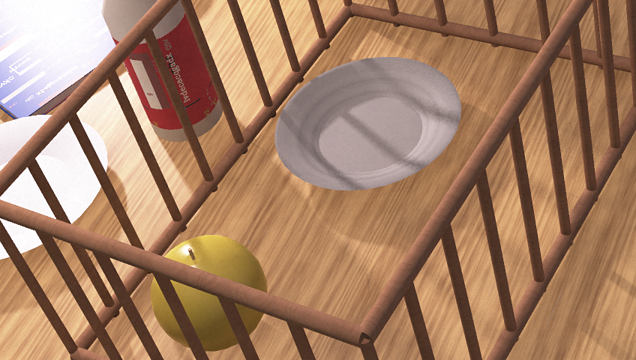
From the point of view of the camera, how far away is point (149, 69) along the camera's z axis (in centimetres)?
104.0

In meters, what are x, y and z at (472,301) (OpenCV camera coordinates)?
(0.111, 0.087, 0.908)

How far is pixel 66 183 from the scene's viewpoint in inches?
42.91

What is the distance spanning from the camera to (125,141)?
111.6cm

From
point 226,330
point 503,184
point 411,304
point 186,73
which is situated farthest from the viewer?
point 186,73

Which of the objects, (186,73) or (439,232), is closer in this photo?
(439,232)

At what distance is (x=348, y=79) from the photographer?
1.084 m

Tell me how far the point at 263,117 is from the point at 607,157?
29.3cm

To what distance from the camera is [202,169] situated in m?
1.028

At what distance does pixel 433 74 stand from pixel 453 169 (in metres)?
0.097

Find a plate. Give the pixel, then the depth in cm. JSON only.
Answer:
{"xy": [367, 123], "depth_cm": 105.5}

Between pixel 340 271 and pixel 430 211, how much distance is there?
85 millimetres

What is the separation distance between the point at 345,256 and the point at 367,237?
2.3 centimetres

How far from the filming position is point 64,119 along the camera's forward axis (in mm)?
871

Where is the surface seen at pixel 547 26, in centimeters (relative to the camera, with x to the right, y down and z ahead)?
(18.8, -12.6, 104.3)

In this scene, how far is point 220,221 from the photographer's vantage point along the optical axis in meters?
1.021

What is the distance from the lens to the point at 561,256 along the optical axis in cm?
90.5

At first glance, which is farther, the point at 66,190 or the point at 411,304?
the point at 66,190
